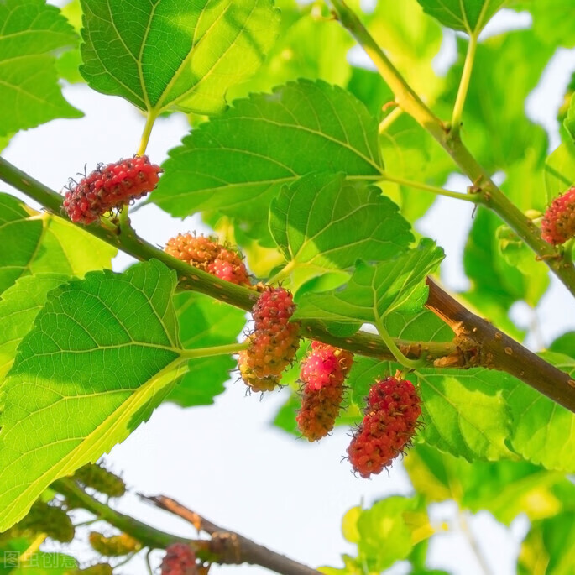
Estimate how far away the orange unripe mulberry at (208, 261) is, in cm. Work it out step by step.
Edges: (165, 244), (251, 283)
Physical size ~ 2.4 cm
Size in pixels = sqrt((251 - 165)**2 + (283 - 244)**2) = 94 px
Focal length ~ 3190 px
Distance = focal length * physical size / size in pixels = 3190 * 2.4 / 94 = 81.4 cm
